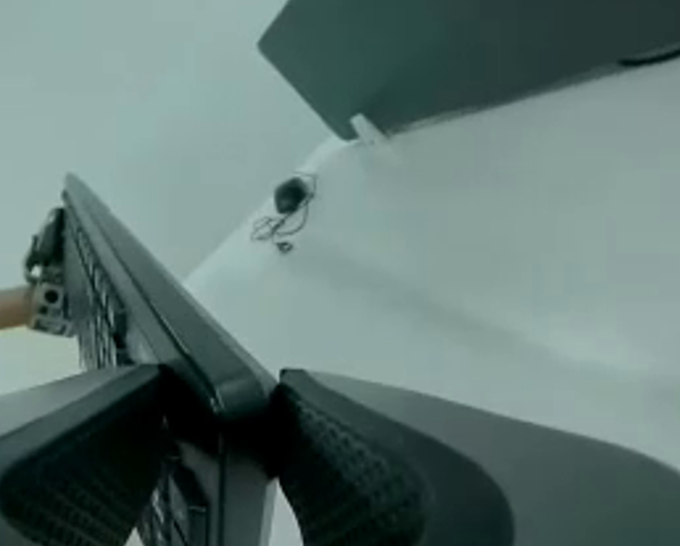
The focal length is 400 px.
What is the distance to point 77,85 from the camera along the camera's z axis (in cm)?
113.2

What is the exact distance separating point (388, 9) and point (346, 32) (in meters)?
0.09

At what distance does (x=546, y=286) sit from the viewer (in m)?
0.24

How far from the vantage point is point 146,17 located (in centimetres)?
119.7

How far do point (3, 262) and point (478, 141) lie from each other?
152.6 cm

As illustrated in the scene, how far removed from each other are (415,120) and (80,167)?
4.045 feet

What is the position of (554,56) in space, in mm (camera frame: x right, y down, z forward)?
(208, -182, 328)

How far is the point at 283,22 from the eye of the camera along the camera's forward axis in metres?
0.50

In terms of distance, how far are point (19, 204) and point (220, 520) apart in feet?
4.99

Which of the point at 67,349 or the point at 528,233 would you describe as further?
the point at 67,349

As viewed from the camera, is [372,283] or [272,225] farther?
[272,225]

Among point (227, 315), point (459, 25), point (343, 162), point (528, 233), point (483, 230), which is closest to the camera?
point (528, 233)

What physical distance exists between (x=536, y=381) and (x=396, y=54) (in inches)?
15.33

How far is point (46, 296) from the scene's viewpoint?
0.41 metres

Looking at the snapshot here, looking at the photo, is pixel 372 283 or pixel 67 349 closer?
pixel 372 283

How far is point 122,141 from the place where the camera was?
124.2 centimetres

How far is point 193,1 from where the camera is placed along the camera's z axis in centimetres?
127.2

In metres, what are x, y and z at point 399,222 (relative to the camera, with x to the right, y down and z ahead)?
(0.060, -0.049, 0.412)

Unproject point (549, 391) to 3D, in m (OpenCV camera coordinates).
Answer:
(0.103, 0.060, 0.200)

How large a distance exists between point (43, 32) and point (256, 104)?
90.7 centimetres

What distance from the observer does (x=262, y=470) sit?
111mm

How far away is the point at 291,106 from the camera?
4.968 feet

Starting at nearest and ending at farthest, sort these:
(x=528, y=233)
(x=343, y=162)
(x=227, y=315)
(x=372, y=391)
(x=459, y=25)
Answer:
(x=372, y=391), (x=528, y=233), (x=459, y=25), (x=227, y=315), (x=343, y=162)
